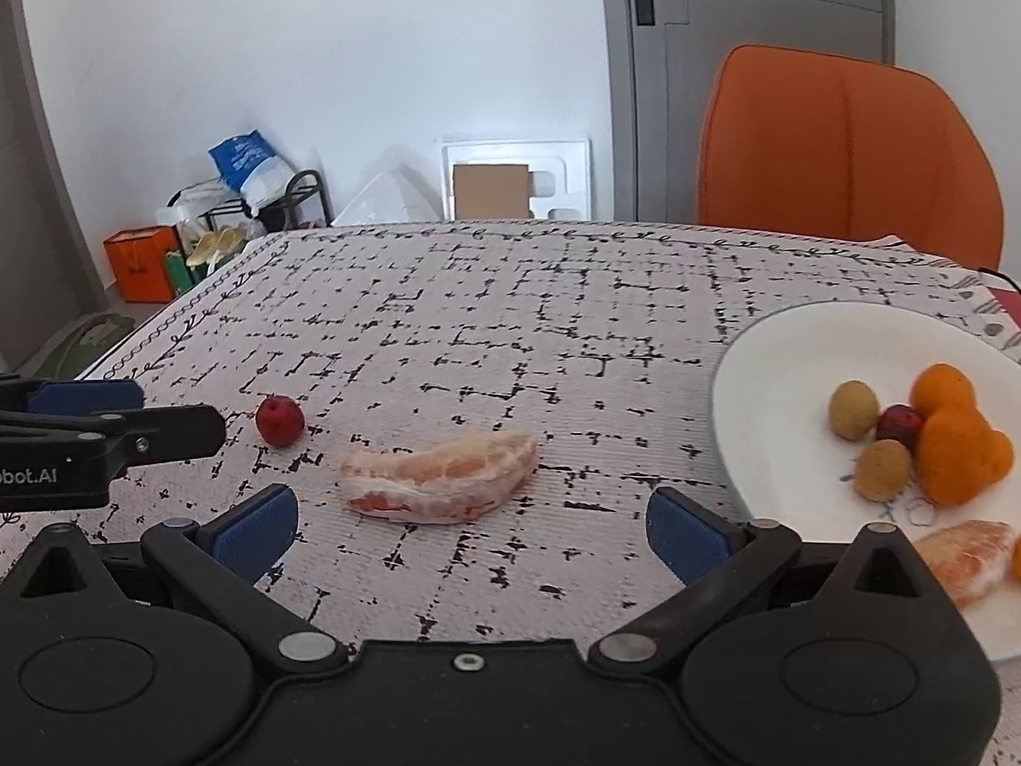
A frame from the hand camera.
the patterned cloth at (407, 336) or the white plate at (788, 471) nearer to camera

The white plate

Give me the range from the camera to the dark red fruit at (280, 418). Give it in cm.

25cm

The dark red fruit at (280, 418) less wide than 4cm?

Yes

